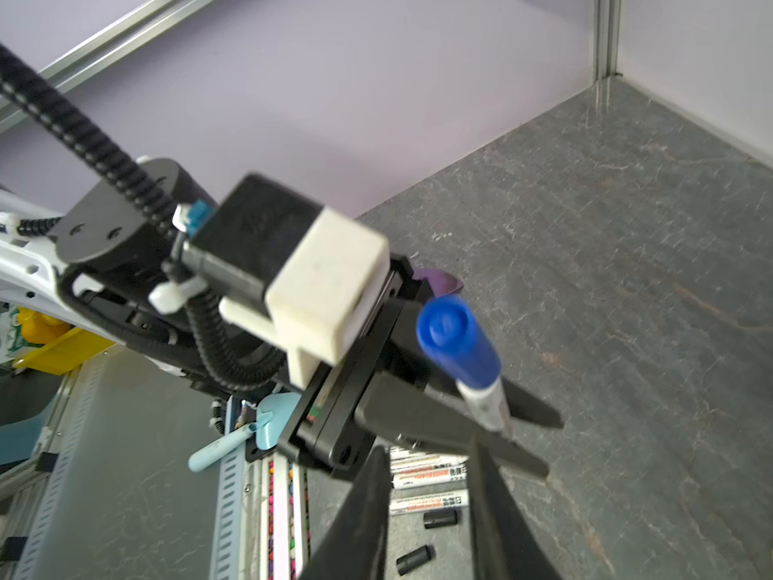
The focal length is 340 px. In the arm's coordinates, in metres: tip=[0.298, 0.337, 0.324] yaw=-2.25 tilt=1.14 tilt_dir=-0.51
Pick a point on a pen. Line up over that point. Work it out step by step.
Pen: pixel (485, 404)
Spot straight below the gripper: (532, 520)
Gap right in the image ≈ 0.016 m (as if seen from straight overhead; perspective puts the point's pixel left of the landing spot)
Gap up in the image ≈ 0.020 m
Image right, in the arm's axes = (cos(yaw), sin(yaw)) = (cos(-2.25), sin(-2.25)) = (-0.628, -0.778)
Image up, in the arm's axes = (-sin(yaw), cos(yaw)) = (0.778, -0.628)
Move = gap right · image right + gap up · image up = 0.016 · (-0.628, -0.778) + 0.020 · (0.778, -0.628) = (0.006, -0.025) m
Target = tip + move = (0.298, 0.337) + (0.006, -0.025) = (0.304, 0.312) m
Length of the move = √(0.006² + (-0.025)²) = 0.026 m
Lined up to begin with (within 0.02 m)? 0.026 ≥ 0.02, so no
